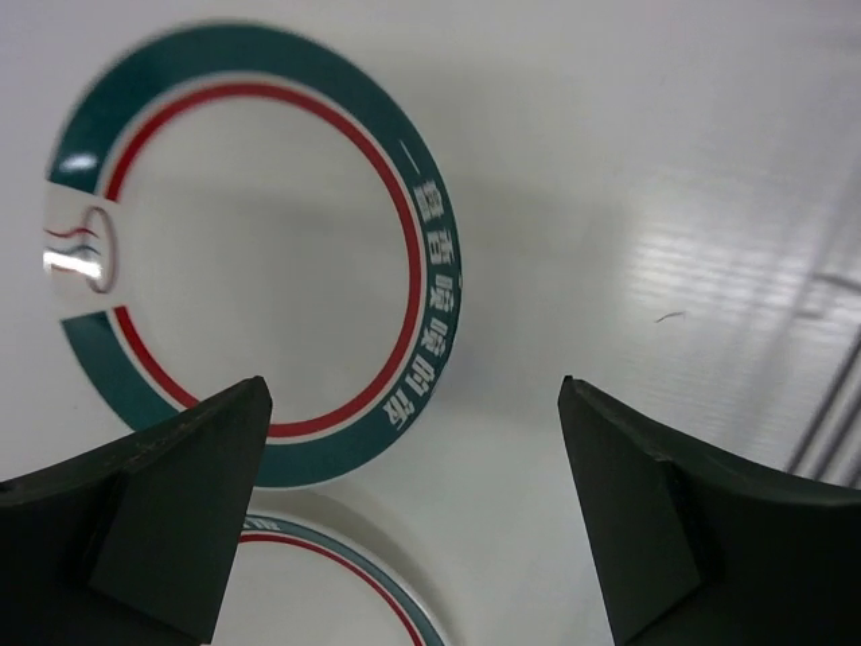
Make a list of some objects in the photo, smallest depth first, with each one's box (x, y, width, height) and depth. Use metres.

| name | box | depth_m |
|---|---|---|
| white plate with green rim | [43, 23, 418, 464] | 0.236 |
| white plate with green rim | [213, 514, 236, 132] | 0.273 |

